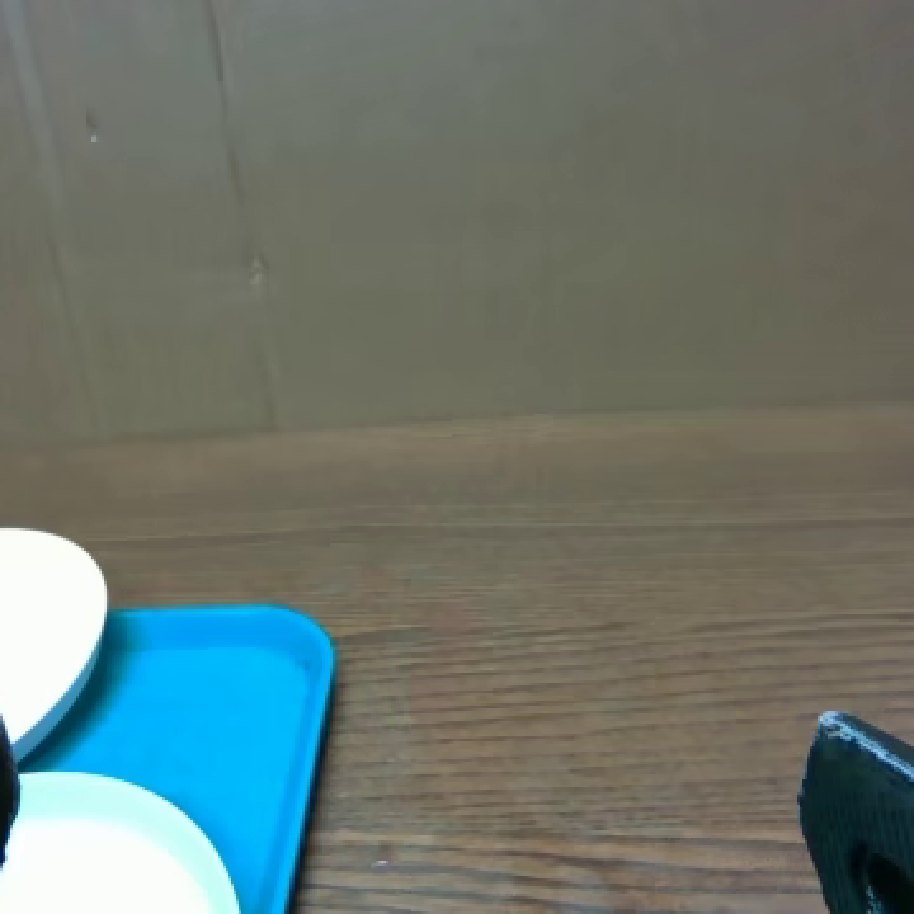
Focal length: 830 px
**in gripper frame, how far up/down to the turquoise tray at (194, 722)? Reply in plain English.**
It's 18.5cm down in the gripper's frame.

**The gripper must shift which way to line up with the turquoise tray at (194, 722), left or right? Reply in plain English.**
I'd say left.

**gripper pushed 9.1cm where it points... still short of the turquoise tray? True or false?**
True.

